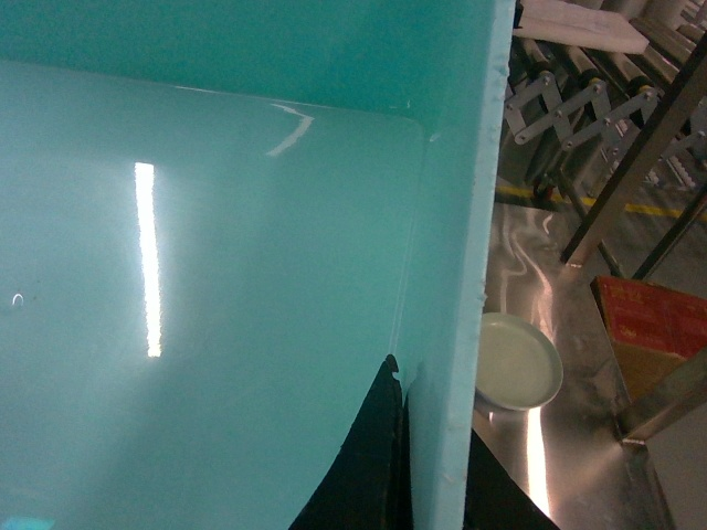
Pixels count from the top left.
Q1. Work out how far the small white bowl at (518,360) is from the camera's viewpoint. (Unit: centimeters)
A1. 78 cm

Q2. Are the camera and pixel (489,350) more than 33 cm apart?
A2. yes

Q3. Which is the more distant of the red box at (657,320) and pixel (53,151)?
A3. the red box at (657,320)

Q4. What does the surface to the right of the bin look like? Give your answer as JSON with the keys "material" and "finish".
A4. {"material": "metal", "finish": "shiny"}

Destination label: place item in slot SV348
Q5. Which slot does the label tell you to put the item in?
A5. Slot SV348

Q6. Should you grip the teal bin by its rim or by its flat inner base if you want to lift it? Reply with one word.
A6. Rim

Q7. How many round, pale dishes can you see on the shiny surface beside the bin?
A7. There is one round, pale dish.

